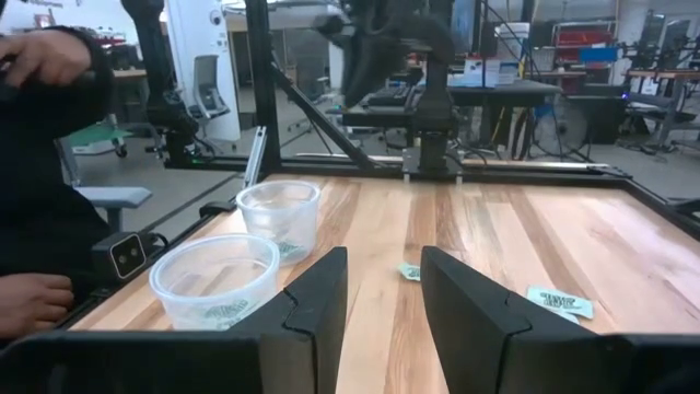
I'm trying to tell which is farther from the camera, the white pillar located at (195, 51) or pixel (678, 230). white pillar located at (195, 51)
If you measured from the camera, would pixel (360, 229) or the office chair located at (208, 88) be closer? pixel (360, 229)
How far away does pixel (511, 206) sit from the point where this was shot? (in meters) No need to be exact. 0.62
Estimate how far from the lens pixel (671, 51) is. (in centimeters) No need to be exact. 351
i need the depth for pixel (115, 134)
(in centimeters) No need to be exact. 358
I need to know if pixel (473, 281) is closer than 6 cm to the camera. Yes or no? no
